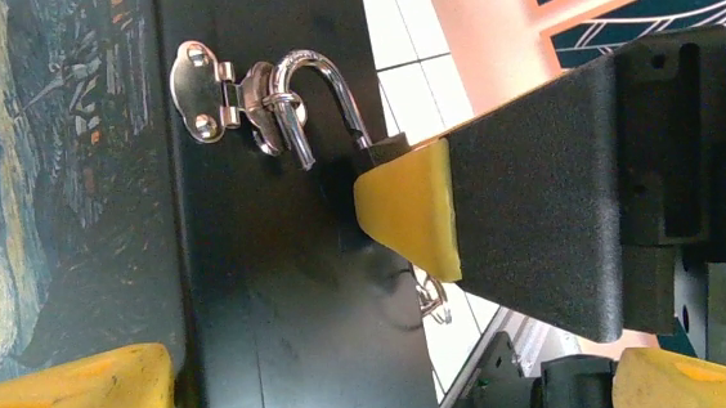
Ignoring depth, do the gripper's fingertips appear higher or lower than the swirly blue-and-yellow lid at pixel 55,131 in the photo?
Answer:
lower
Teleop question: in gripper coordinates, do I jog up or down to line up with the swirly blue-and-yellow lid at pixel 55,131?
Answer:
up
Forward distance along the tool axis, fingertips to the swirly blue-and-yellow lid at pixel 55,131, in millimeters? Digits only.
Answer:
41
